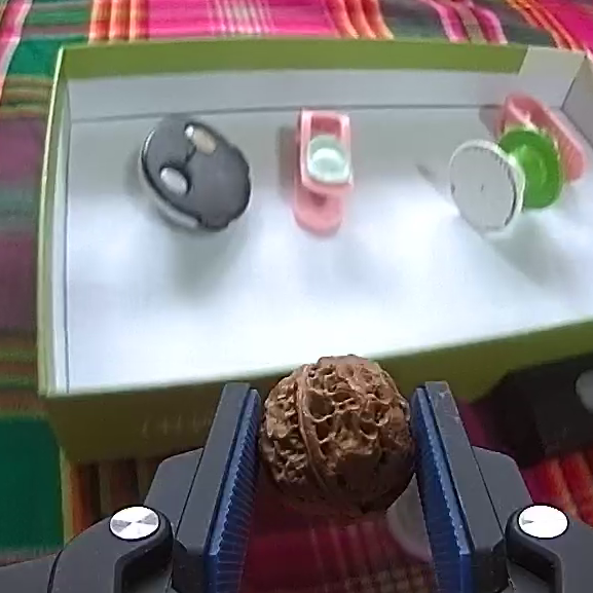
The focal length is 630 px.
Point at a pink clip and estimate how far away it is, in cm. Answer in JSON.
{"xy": [323, 180], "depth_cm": 20.4}
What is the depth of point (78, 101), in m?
0.23
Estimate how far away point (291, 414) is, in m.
0.11
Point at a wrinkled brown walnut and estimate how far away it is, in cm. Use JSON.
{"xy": [336, 447], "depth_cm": 10.3}
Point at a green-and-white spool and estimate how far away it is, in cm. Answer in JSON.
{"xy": [508, 178], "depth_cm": 21.2}
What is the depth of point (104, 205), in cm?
20.7
